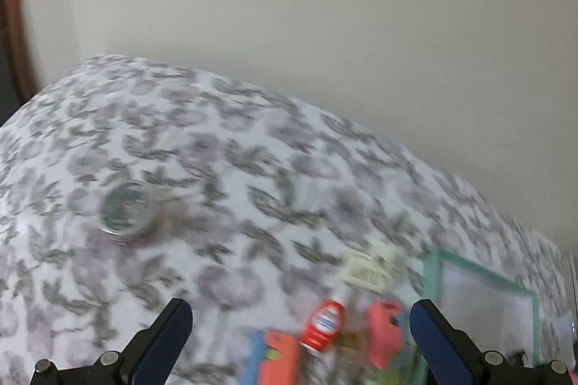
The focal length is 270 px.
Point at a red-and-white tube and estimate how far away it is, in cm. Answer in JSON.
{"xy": [323, 326], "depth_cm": 23.3}
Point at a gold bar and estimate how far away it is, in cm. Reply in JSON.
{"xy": [344, 372], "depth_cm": 21.3}
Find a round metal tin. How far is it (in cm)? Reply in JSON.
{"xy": [125, 214], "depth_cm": 23.3}
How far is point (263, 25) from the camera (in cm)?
36.9
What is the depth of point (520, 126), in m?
0.33
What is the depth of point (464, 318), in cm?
28.3
